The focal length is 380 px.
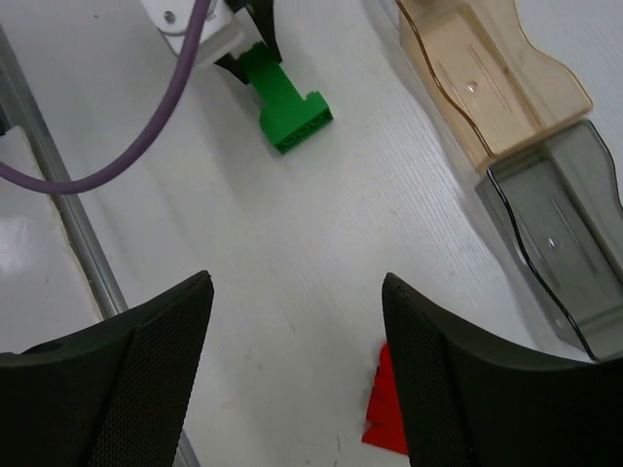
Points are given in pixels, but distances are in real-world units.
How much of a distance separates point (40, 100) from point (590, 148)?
589 millimetres

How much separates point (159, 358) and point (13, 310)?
0.468 metres

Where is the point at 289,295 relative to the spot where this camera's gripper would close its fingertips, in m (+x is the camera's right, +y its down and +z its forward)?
(-0.016, 0.039, 0.230)

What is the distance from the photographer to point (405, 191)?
1.190 ft

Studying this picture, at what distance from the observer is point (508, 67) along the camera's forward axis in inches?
13.74

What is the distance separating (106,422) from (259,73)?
0.350 m

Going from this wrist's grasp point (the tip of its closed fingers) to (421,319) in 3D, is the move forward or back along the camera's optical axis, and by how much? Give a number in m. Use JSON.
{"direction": "back", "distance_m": 0.051}

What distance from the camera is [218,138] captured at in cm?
40.8

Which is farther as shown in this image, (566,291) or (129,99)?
(129,99)

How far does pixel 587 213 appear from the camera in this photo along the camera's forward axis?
0.326 metres

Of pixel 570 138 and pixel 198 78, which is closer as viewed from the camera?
pixel 570 138

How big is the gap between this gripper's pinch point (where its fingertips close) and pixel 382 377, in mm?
214

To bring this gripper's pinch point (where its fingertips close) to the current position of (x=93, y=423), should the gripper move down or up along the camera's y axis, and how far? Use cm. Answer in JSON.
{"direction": "down", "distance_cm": 1.8}

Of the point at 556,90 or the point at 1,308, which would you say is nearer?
the point at 556,90

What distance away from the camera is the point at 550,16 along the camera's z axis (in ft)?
1.133

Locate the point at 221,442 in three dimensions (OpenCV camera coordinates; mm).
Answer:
(-92, 206, 384)

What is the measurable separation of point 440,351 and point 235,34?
219 millimetres

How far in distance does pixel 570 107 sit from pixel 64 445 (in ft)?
1.215

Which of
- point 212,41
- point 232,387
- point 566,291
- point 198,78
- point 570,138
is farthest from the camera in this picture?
point 198,78

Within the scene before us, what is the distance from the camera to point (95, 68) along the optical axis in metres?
0.449

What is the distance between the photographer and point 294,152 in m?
0.389

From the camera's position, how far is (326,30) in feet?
1.280

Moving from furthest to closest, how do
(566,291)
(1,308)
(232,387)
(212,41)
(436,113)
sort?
(1,308) > (232,387) > (436,113) > (566,291) > (212,41)

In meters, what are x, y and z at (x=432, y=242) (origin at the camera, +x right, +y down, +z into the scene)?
(0.112, 0.003, 0.354)

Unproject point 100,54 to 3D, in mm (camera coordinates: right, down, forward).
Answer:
(-251, -219, 449)

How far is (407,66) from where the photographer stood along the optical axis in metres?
0.371

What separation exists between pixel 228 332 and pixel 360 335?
0.135m
